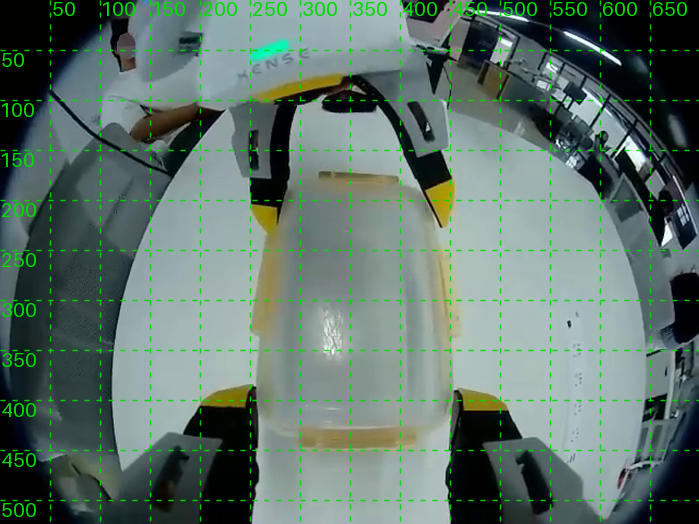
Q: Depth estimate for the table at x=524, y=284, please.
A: 0.225 m
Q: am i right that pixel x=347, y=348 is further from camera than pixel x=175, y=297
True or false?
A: false
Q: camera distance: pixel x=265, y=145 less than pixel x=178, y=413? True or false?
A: true
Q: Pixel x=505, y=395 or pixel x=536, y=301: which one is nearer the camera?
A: pixel x=505, y=395
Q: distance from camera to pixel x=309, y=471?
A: 0.140 m
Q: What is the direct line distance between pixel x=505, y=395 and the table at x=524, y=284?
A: 0.136 m
